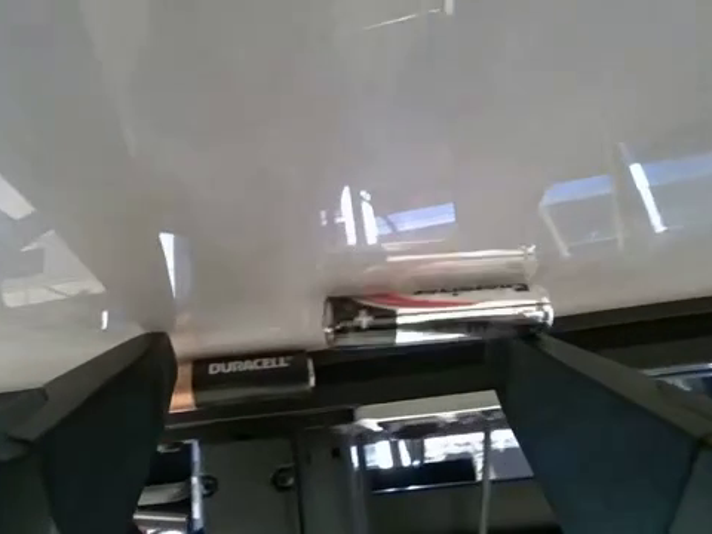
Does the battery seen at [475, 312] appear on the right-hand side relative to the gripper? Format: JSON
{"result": true}
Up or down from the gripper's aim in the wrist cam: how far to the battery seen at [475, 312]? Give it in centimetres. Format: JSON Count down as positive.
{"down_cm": -1.5}
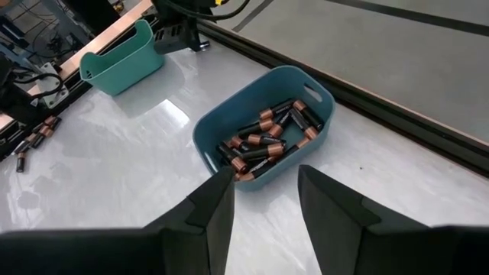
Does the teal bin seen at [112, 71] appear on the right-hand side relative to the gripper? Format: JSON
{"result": false}
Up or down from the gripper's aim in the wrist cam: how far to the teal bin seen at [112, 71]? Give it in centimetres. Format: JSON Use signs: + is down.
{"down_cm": -1.0}
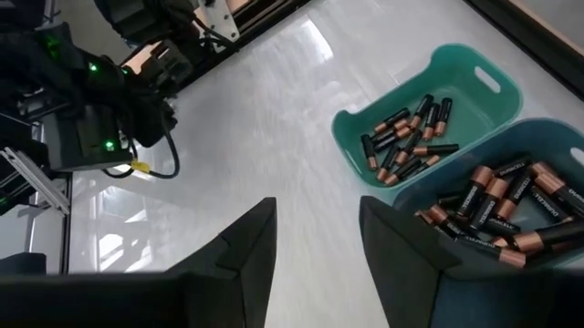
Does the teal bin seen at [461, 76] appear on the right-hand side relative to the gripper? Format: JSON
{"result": true}
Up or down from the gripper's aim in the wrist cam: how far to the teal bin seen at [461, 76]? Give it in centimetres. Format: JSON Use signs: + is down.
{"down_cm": -3.1}
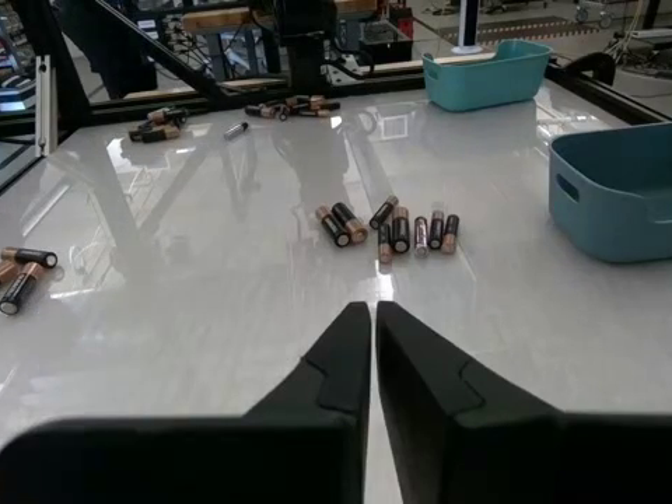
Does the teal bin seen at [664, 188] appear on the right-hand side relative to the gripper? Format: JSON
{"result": true}
